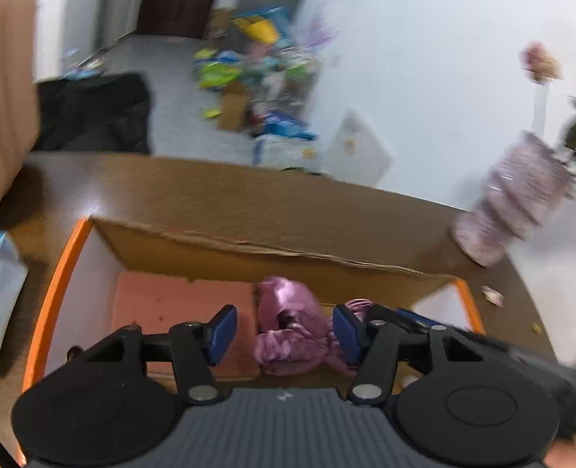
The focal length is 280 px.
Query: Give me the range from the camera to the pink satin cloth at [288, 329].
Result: around 0.165 m
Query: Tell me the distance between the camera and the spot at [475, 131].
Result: around 0.632 m
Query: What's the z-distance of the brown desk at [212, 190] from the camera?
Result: around 0.309 m
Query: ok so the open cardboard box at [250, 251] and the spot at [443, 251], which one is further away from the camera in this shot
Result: the spot at [443, 251]
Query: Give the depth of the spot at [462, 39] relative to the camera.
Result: around 0.614 m
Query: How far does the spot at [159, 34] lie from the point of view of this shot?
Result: around 3.105 m
